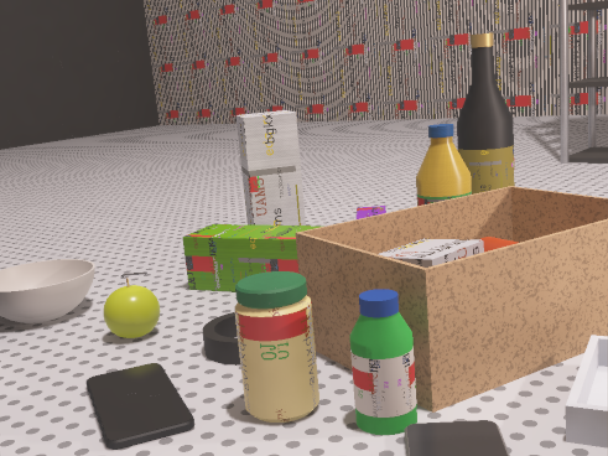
> What's the camera depth reading for the jar at x=276, y=346? Answer in millimetres. Return JSON.
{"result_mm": 592}
> which of the bowl at x=43, y=298 and the box at x=271, y=169 does the camera see from farther away
Return JSON.
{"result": "box"}
> Please give distance of the bowl at x=43, y=298 from the box at x=271, y=169. Answer in millimetres. Return JSON.
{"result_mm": 370}
> What's farther from the viewpoint: point x=529, y=244 or point x=304, y=228? Return JSON.
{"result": "point x=304, y=228"}
> 4000 mm — is point x=120, y=157 closer than that to the camera? Return JSON.
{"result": true}
